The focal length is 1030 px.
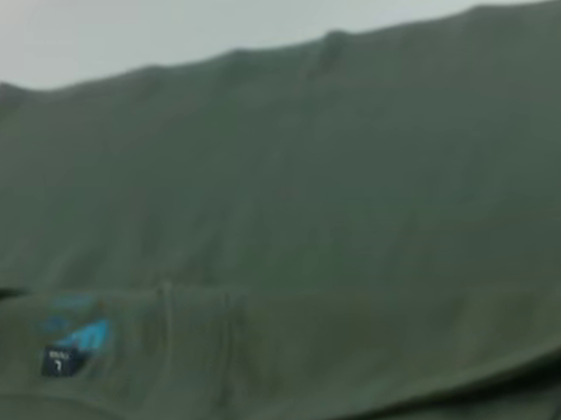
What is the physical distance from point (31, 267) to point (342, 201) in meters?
0.166

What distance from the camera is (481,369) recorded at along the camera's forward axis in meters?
0.331

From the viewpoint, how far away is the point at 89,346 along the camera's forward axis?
1.409 ft

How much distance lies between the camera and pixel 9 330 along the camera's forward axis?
0.463m

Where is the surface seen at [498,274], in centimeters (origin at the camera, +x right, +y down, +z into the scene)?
(7.9, 2.4, 37.7)

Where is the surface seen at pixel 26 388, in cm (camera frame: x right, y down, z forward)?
(-10.6, 7.5, 42.4)

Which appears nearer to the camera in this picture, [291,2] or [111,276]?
[111,276]

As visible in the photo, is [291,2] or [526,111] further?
[291,2]

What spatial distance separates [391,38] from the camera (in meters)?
0.569

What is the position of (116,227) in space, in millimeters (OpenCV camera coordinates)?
(-82, 8, 513)

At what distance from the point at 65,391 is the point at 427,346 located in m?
0.152

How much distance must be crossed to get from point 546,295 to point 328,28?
299 millimetres

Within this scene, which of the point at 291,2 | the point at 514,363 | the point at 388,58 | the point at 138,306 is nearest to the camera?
the point at 514,363

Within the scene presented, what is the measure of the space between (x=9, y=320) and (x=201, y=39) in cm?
27.8

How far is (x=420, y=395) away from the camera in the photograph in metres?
0.334

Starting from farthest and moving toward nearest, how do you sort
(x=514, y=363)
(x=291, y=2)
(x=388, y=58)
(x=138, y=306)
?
(x=291, y=2) > (x=388, y=58) > (x=138, y=306) > (x=514, y=363)

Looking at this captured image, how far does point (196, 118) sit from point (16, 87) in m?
0.211

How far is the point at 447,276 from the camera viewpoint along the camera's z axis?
38.6 centimetres

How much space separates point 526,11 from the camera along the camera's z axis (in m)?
0.531

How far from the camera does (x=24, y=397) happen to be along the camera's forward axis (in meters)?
0.419

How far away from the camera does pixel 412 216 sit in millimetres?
422
